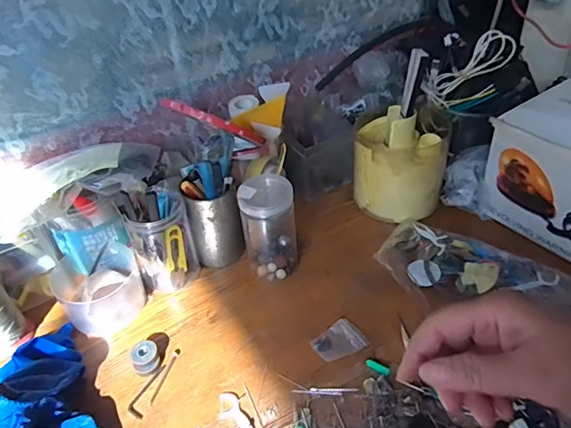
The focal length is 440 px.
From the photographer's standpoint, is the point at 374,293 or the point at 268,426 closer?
the point at 268,426

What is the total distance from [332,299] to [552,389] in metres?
0.31

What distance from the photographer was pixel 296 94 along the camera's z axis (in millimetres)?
724

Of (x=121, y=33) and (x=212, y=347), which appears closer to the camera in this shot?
(x=212, y=347)

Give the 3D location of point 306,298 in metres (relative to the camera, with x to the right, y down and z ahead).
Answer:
(0.025, 0.101, 0.533)

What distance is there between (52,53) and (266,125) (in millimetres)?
271

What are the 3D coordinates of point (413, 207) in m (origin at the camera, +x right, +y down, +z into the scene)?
(0.173, -0.008, 0.611)

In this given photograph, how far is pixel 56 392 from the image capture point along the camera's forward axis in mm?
417

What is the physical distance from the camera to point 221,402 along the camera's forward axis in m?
0.44

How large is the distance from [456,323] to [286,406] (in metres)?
0.23

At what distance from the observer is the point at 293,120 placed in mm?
756

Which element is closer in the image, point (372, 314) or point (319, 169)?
point (372, 314)

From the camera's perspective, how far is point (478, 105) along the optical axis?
61.1 cm

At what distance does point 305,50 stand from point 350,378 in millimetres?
491

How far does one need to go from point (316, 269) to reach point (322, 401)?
17.6 cm

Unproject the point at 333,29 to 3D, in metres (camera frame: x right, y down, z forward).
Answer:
(0.076, -0.293, 0.706)

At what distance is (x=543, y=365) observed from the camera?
0.23 m

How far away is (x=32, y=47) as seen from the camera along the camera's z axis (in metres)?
0.49

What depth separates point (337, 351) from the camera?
1.557ft

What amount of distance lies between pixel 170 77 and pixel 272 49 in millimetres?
164

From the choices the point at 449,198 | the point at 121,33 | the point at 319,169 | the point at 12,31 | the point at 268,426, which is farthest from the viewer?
the point at 319,169

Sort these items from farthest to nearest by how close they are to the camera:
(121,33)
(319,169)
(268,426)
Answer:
(319,169)
(121,33)
(268,426)

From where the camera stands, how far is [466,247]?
0.54 metres
